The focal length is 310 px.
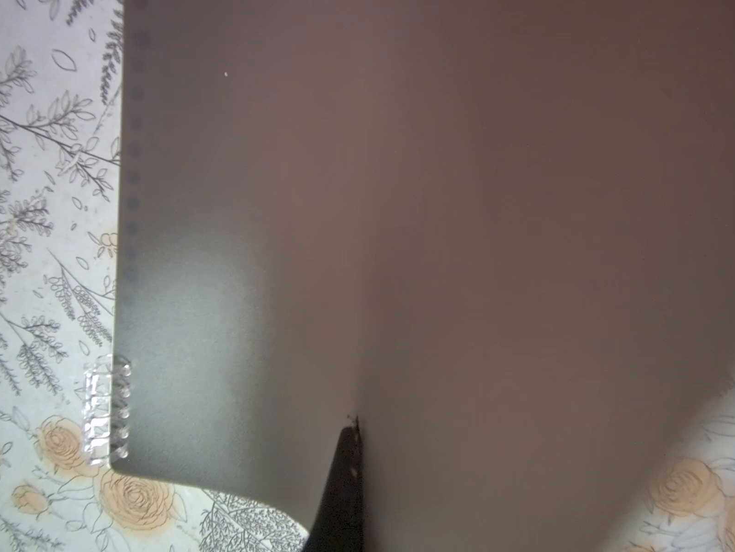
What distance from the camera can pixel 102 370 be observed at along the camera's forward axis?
0.419 feet

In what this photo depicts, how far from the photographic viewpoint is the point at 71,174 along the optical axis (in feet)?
0.354

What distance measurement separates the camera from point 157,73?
10.2 centimetres

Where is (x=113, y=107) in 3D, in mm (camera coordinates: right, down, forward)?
(-88, -54, 104)

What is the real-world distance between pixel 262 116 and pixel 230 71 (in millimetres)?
17

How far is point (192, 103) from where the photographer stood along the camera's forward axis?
103 mm

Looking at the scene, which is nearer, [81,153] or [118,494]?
[81,153]

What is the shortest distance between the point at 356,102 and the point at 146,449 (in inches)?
6.39

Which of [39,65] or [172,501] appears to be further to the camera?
[172,501]

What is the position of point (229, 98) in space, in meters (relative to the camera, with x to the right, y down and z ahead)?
(-0.046, -0.056, 0.102)

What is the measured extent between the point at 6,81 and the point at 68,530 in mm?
185

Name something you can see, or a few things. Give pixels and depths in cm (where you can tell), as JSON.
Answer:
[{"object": "dark cover", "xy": [258, 215], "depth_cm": 10.9}, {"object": "clear spiral coil", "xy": [109, 410]}]

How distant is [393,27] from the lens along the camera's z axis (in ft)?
0.320

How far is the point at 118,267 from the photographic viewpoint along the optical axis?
0.117m

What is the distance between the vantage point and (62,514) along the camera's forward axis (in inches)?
5.75

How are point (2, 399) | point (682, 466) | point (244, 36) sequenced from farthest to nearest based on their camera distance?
point (682, 466), point (2, 399), point (244, 36)

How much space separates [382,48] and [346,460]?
0.373 ft

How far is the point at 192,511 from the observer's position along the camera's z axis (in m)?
0.148
